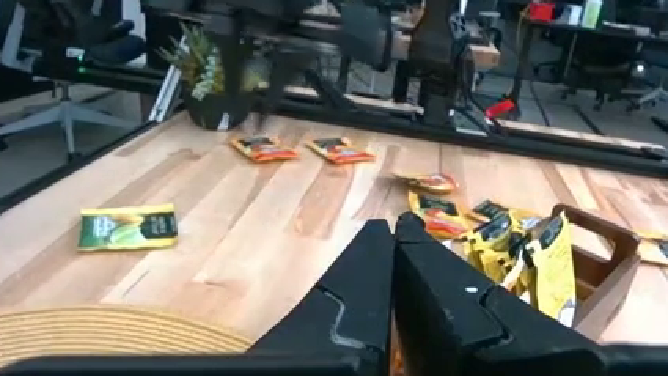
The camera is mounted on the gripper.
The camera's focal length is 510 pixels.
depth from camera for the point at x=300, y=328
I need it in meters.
Approximately 0.064m.
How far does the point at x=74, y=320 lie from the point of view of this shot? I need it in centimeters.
Close to 33.8cm.
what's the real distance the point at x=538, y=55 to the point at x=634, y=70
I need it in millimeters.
They're about 766mm apart.
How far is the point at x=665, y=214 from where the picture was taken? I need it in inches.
Looks like 23.6in.
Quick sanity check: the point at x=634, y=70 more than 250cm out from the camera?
Yes
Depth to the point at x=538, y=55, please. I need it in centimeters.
I'd say 419.3cm.
